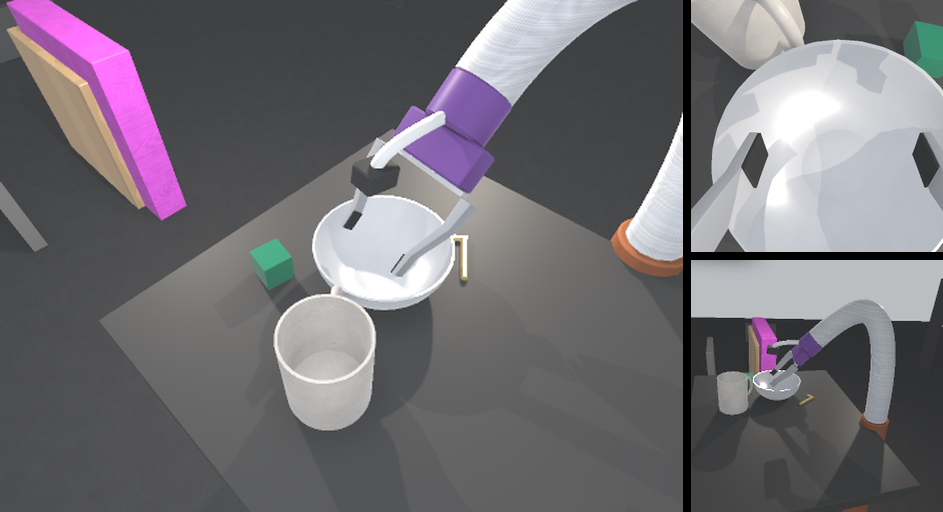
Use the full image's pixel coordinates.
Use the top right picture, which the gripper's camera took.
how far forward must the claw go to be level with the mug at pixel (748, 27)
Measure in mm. 55 mm in the pointing direction.
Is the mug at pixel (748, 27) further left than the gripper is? Yes
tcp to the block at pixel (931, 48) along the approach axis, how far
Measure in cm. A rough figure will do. 7 cm or so.
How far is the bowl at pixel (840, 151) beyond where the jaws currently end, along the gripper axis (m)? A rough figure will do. 0.04 m from the fingertips.
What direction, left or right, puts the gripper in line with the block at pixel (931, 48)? Pretty sure it's right.
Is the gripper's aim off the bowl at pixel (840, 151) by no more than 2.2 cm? No
